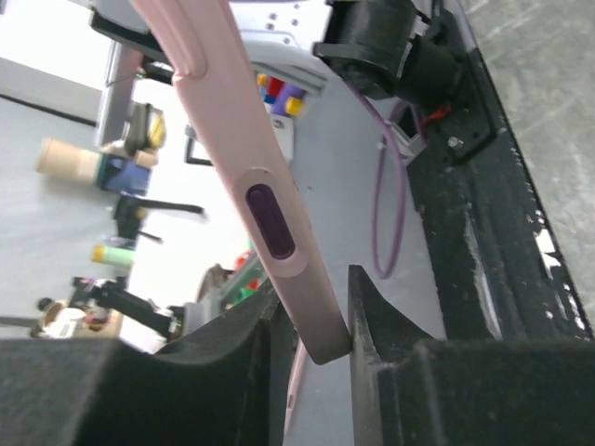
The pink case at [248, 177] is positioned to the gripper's left.
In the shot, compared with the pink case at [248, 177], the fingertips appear lower.
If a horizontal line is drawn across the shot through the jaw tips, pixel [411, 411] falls below it.
